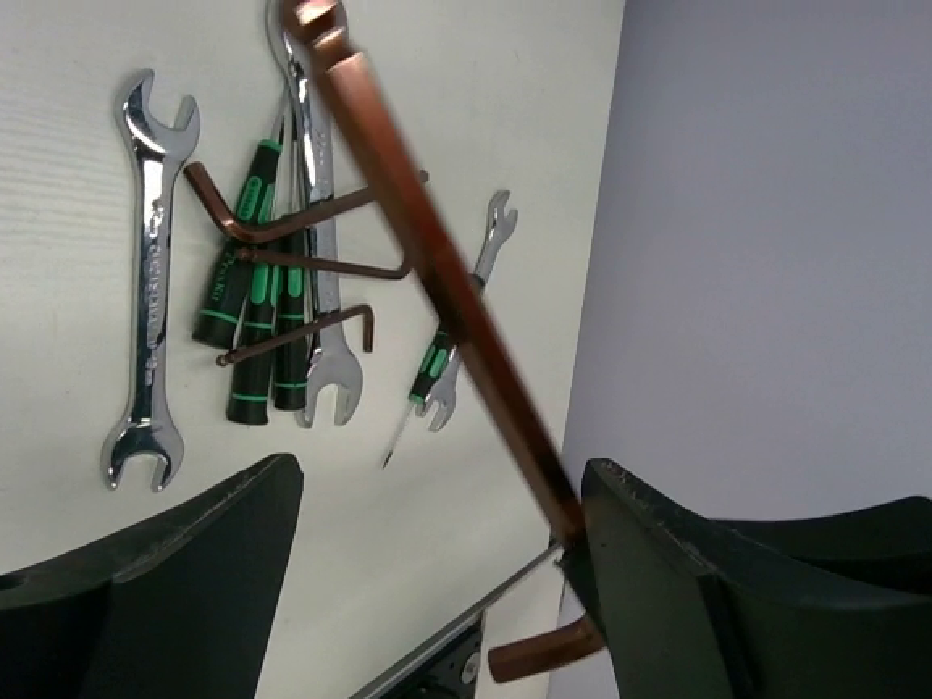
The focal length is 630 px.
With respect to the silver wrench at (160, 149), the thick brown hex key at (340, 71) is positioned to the right in the frame.
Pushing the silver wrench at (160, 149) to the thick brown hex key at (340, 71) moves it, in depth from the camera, closer
